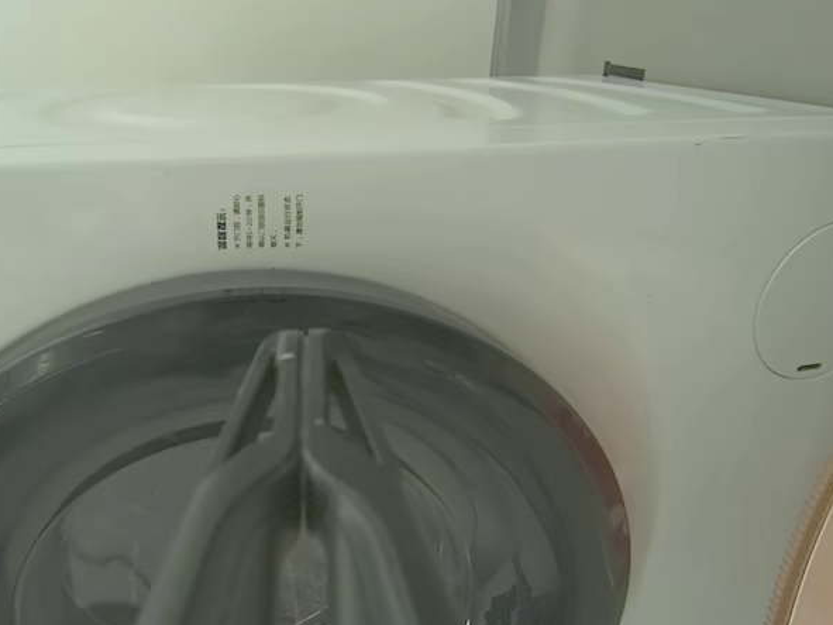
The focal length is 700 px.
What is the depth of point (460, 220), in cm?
39.3
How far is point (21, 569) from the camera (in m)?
0.427
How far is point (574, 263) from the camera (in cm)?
41.2
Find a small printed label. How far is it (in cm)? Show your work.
Location: (258, 222)
Opposite edges: (214, 221), (305, 221)
Apparent span = 305 - 214 = 91 px
Physical span ~ 4.8 cm
Distance from the camera = focal length * physical span / apparent span = 700 * 4.8 / 91 = 36.9 cm
